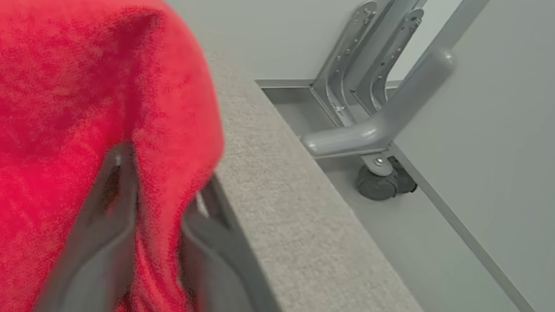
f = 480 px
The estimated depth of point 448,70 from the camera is 68.5 centimeters.
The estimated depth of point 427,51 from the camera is 70.6 centimeters.
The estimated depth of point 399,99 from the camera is 74.0 centimeters.
